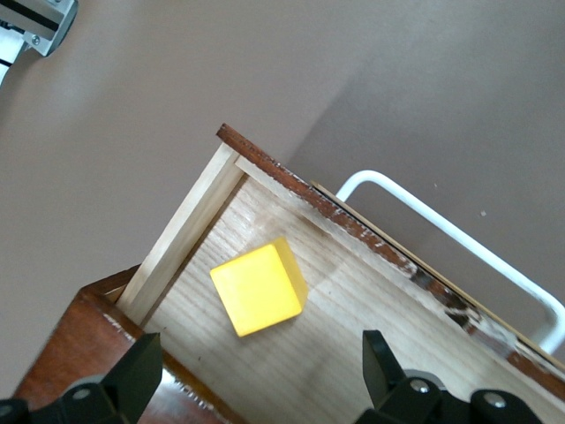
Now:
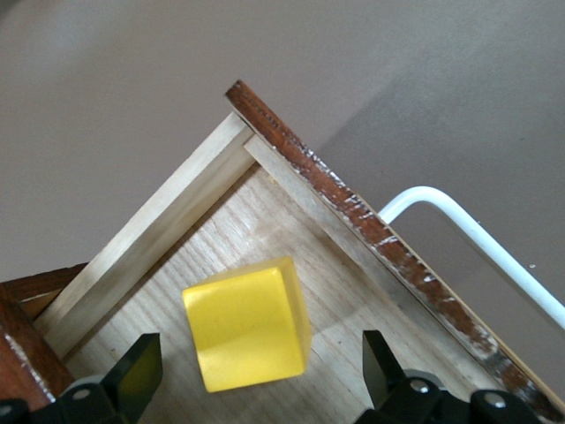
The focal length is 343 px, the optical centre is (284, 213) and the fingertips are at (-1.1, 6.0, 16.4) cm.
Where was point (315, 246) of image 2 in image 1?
[300, 225]
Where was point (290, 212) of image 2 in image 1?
[277, 204]
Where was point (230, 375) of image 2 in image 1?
[252, 323]
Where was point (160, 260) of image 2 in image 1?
[188, 255]
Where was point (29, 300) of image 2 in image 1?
[110, 293]
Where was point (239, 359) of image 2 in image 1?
[256, 312]
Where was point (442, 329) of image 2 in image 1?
[385, 265]
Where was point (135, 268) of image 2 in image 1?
[172, 264]
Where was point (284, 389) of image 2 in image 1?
[295, 334]
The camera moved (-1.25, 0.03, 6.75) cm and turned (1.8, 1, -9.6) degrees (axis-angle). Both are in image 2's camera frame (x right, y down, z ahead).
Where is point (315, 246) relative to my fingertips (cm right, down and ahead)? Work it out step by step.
Same point in image 1: (300, 225)
Lens distortion: small
Corrected for the turn = (300, 225) rotated by (-1.8, -1, 9.6) degrees = (291, 238)
Parallax in x = 291 − 315 = -24 px
Pixels from centre = 291 − 284 = 7 px
Depth = (focal length × move right − pixels from centre × move ahead) ÷ parallax = (343 × (-1.25) − 7 × 6.75) ÷ (-24) = (-428.75 − 47.25) ÷ (-24) = -476 ÷ (-24) = 19.8 cm
Right of the camera = (x − centre x) × depth ÷ focal length = (315 − 284) × 19.8 ÷ 343 = 1.8 cm
Down from the camera = (y − centre y) × depth ÷ focal length = (246 − 213) × 19.8 ÷ 343 = 1.9 cm
Offset = (right, down, depth) − fingertips = (1.8, 1.9, 19.8) − (-1.1, 6.0, 16.4) = (2.9, -4.1, 3.4) cm
Would the fingertips close on that exact spot? no
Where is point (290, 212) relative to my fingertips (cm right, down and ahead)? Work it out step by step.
Same point in image 1: (277, 204)
Lens distortion: small
Corrected for the turn = (277, 204) rotated by (-1.8, -1, 9.6) degrees = (272, 213)
Parallax in x = 272 − 290 = -18 px
Pixels from centre = 272 − 284 = -12 px
Depth = (focal length × move right − pixels from centre × move ahead) ÷ parallax = (343 × (-1.25) − (-12) × 6.75) ÷ (-18) = (-428.75 − (-81)) ÷ (-18) = -347.75 ÷ (-18) = 19.3 cm
Right of the camera = (x − centre x) × depth ÷ focal length = (290 − 284) × 19.3 ÷ 343 = 0.3 cm
Down from the camera = (y − centre y) × depth ÷ focal length = (212 − 213) × 19.3 ÷ 343 = -0.1 cm
Offset = (right, down, depth) − fingertips = (0.3, -0.1, 19.3) − (-1.1, 6.0, 16.4) = (1.4, -6.1, 2.9) cm
Would the fingertips close on that exact spot? no
